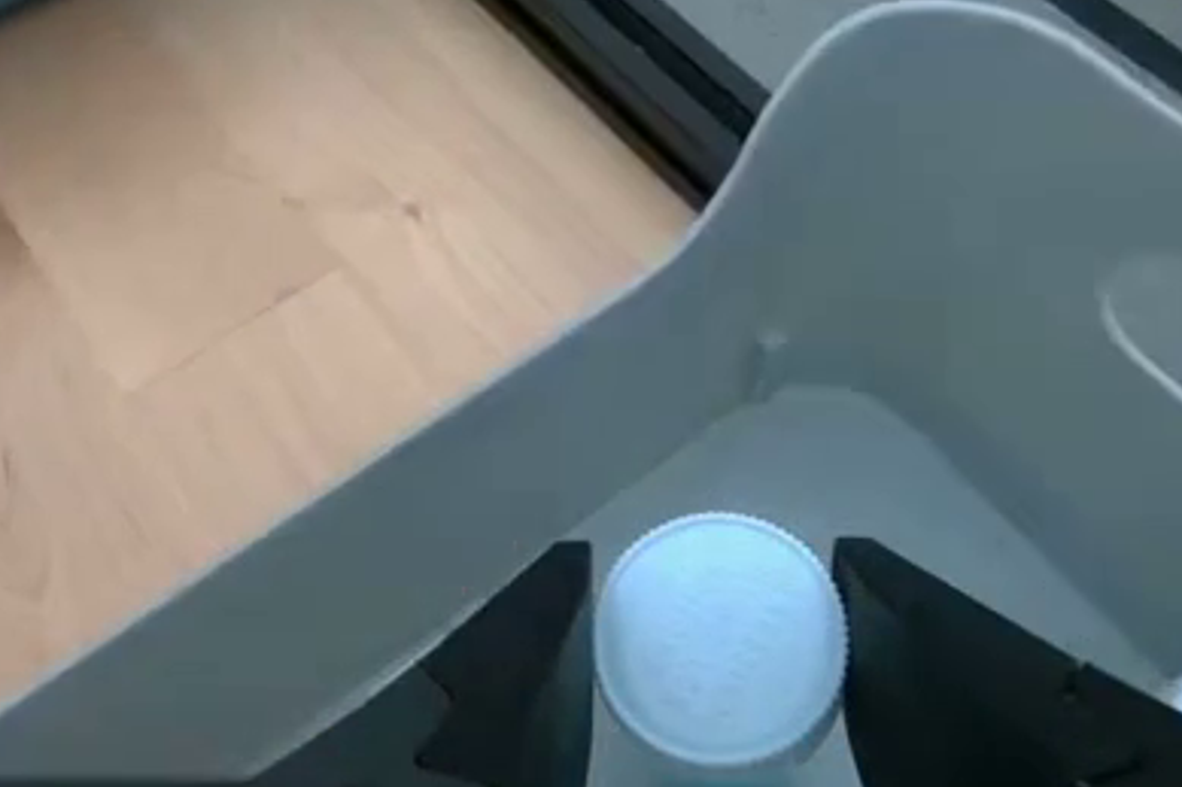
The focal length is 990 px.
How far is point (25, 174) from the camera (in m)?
0.21
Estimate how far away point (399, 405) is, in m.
0.18
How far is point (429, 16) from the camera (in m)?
0.23
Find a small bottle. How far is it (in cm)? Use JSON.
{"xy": [718, 651], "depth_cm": 9.7}
